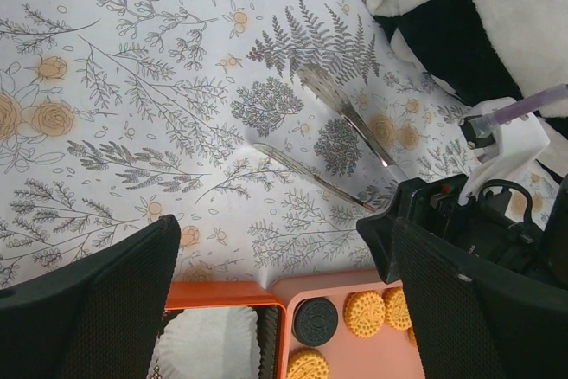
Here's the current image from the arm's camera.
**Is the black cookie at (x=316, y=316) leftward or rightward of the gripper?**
Right.

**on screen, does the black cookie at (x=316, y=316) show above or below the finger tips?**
Below.

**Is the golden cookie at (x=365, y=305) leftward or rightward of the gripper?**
Right.

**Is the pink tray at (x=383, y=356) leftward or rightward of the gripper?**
Right.

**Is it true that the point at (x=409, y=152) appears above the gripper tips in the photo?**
Yes.

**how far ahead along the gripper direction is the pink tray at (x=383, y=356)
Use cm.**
Around 2.5 centimetres.

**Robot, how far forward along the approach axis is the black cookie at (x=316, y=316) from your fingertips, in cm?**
Around 4.1 centimetres.

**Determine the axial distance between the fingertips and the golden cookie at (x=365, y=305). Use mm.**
Around 59 millimetres.

